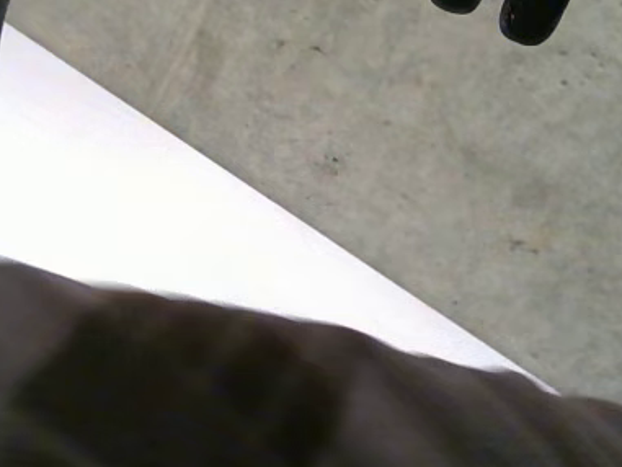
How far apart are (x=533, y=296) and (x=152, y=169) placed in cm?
40.1

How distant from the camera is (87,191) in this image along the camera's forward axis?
51.8 cm

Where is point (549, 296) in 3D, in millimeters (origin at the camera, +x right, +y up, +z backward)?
(237, -61, -667)

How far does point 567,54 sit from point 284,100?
0.910 feet

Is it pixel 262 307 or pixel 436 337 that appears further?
pixel 436 337

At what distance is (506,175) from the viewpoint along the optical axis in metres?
0.64

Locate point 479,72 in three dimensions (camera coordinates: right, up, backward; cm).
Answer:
(16.1, 15.5, -61.9)

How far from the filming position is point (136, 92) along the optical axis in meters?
0.72

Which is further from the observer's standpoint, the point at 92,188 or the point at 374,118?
the point at 374,118

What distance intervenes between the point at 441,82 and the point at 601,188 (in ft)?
0.59

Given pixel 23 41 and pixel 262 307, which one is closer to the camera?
pixel 262 307

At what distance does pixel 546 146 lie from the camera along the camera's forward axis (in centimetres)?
62.4

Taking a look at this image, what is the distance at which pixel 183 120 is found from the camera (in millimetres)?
713

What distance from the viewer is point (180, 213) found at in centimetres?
57.2

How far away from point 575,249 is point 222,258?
0.35m

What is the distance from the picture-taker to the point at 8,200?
0.45 metres

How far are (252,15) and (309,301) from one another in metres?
0.31

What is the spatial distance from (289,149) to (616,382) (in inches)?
15.93

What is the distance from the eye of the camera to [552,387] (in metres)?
0.69

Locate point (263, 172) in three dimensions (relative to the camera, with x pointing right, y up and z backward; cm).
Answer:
(-5.3, 6.8, -70.7)

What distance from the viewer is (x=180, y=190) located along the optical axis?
23.98 inches
